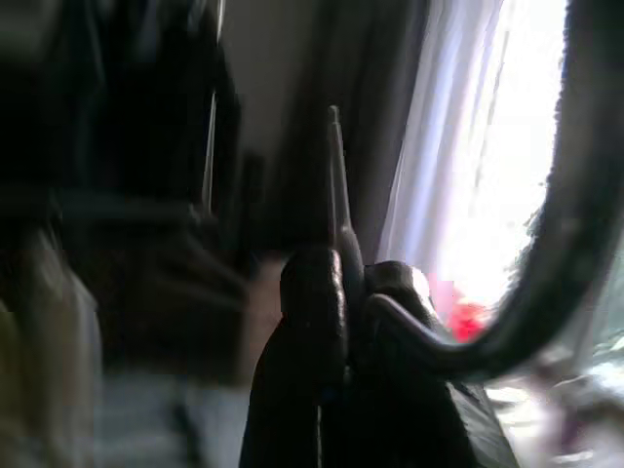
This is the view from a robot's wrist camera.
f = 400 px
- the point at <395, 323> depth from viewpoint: 7.2 centimeters.
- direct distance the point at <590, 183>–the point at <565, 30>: 2.6 centimeters.
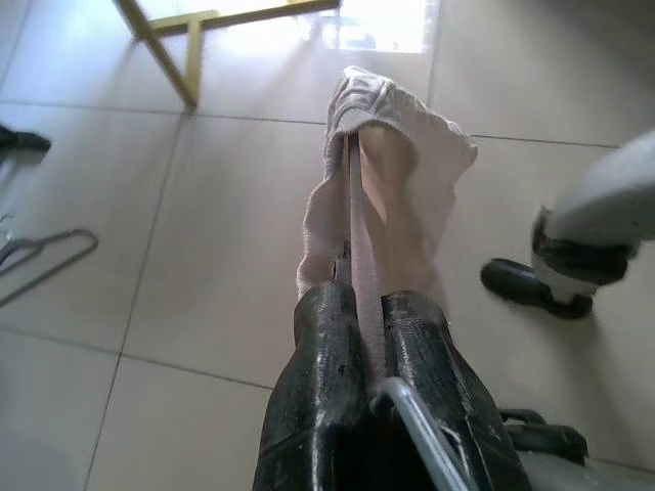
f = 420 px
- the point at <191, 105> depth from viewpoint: 95.9 centimeters.
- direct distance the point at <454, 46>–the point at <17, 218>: 109.3 centimeters.
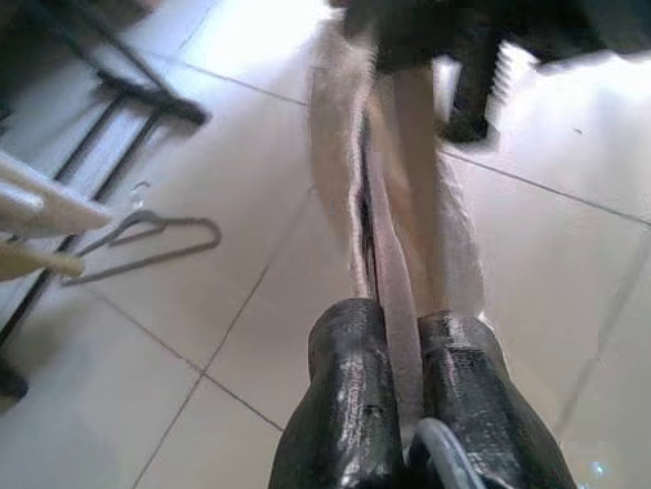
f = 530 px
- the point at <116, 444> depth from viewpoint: 96.2 centimeters.
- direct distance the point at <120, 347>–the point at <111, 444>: 17.7 centimeters.
